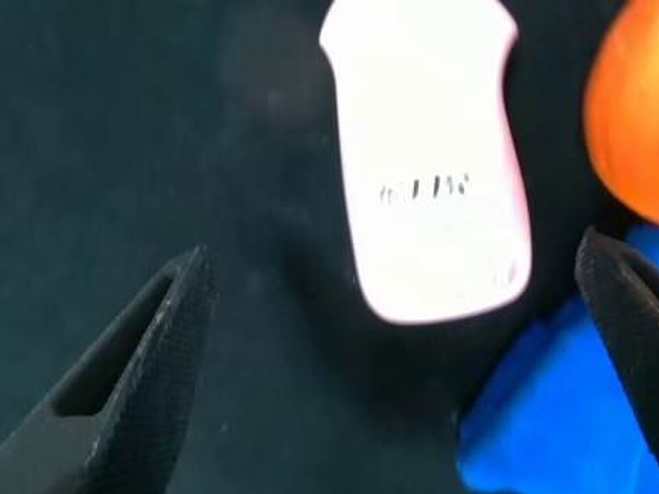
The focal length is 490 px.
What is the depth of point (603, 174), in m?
0.143
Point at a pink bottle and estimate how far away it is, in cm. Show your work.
Location: (429, 167)
Opposite edges: (342, 165), (515, 153)
Apparent size = sqrt((515 - 342)^2 + (165 - 153)^2) = 173 px
True size ≈ 4.7 cm
Distance = focal length * true size / apparent size = 490 * 4.7 / 173 = 13.3 cm
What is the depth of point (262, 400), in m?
0.192
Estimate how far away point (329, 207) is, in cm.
16.3
